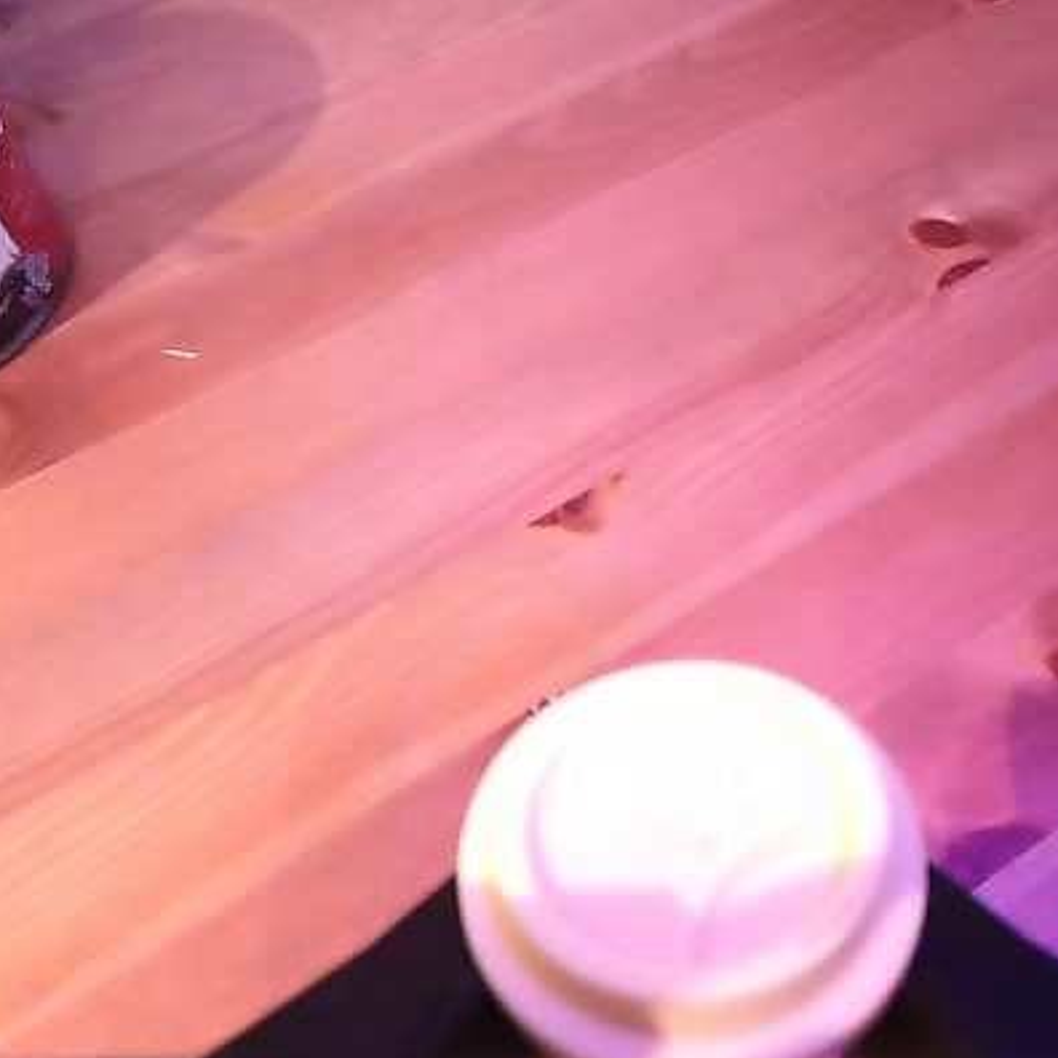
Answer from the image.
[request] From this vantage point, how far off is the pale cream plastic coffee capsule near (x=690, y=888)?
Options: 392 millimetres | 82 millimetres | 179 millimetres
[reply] 82 millimetres
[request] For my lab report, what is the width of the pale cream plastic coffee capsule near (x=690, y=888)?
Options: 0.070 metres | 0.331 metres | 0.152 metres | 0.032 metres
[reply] 0.032 metres
